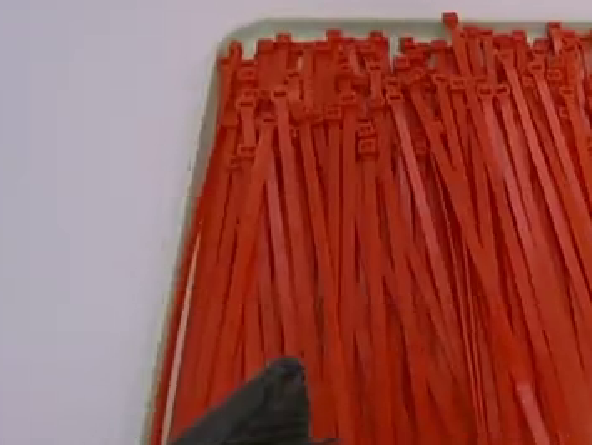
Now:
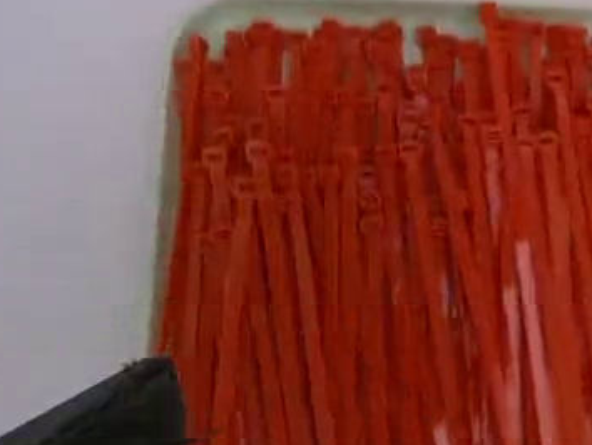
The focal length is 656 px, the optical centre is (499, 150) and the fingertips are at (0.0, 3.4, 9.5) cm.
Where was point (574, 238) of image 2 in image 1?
[530, 149]
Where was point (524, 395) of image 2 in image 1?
[501, 259]
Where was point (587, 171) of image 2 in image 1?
[536, 108]
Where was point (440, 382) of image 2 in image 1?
[427, 255]
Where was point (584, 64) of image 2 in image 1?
[527, 53]
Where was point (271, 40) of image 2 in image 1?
[289, 46]
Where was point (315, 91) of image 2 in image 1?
[322, 72]
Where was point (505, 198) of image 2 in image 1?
[473, 127]
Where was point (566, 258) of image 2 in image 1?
[525, 164]
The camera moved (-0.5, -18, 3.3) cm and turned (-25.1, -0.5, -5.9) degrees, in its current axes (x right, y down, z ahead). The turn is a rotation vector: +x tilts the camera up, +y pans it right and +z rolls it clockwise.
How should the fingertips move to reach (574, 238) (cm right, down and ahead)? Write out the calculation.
Same point in image 1: (530, 149)
Lens distortion: small
With the camera's turn undone = (530, 149) rotated by (25.1, 0.5, 5.9) degrees = (555, -154)
Parallax in y = -154 - 238 = -392 px
Pixels from centre = -154 - 150 = -304 px
Depth = (focal length * move down - pixels from centre * move ahead) / parallax = (656 * (-18) - (-304) * 3.3) / (-392) = (-11808 - (-1003.2)) / (-392) = -10804.8 / (-392) = 27.6 cm
Right of the camera = (x - centre x) * depth / focal length = (574 - 499) * 27.6 / 656 = 3.2 cm
Down from the camera = (y - centre y) * depth / focal length = (238 - 150) * 27.6 / 656 = 3.7 cm
From the fingertips = (right, down, depth) - fingertips = (3.2, 3.7, 27.6) - (0.0, 3.4, 9.5) = (3.2, 0.3, 18.1) cm
Would closing now pinch that exact spot? no
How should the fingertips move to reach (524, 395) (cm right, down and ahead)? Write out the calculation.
Same point in image 1: (501, 259)
Lens distortion: small
With the camera's turn undone = (501, 259) rotated by (25.1, 0.5, 5.9) degrees = (511, -34)
Parallax in y = -34 - 395 = -429 px
Pixels from centre = -34 - 150 = -184 px
Depth = (focal length * move down - pixels from centre * move ahead) / parallax = (656 * (-18) - (-184) * 3.3) / (-429) = (-11808 - (-607.2)) / (-429) = -11200.8 / (-429) = 26.1 cm
Right of the camera = (x - centre x) * depth / focal length = (524 - 499) * 26.1 / 656 = 1.0 cm
Down from the camera = (y - centre y) * depth / focal length = (395 - 150) * 26.1 / 656 = 9.7 cm
From the fingertips = (right, down, depth) - fingertips = (1.0, 9.7, 26.1) - (0.0, 3.4, 9.5) = (1.0, 6.3, 16.6) cm
Would closing now pinch that exact spot? no
